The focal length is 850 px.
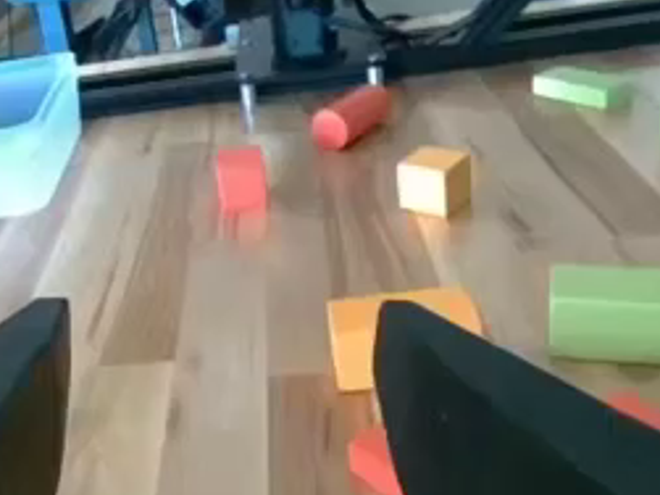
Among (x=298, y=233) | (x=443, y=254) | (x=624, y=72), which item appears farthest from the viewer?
(x=624, y=72)

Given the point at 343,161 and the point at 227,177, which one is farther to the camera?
the point at 343,161

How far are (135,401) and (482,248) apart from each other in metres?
0.204

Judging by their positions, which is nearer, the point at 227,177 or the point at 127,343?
the point at 127,343

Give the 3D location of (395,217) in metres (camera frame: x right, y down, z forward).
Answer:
(0.036, -0.018, 0.515)

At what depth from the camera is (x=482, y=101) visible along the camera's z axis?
66.8 centimetres

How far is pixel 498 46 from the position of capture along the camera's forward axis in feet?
2.410

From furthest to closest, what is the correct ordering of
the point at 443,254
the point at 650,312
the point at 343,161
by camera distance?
the point at 343,161 → the point at 443,254 → the point at 650,312

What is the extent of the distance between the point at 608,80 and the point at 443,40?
0.150 metres

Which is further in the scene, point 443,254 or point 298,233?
point 298,233

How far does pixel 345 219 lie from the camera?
517mm

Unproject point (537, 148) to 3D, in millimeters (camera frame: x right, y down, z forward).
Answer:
(131, -65, 585)

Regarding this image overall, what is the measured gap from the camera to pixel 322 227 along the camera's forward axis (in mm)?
513

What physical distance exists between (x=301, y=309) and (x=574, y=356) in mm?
126

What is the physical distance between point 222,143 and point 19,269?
20.5 centimetres

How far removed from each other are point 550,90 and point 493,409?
1.988 ft

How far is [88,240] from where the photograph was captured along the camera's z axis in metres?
0.524

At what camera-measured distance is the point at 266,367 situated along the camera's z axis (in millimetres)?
395

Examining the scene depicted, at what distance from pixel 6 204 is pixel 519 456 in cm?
53.8

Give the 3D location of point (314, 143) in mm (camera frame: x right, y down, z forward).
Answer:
(-13, -76, 627)

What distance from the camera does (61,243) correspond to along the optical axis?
20.60 inches

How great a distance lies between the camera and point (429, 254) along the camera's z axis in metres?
0.474

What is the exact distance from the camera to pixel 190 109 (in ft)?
2.367
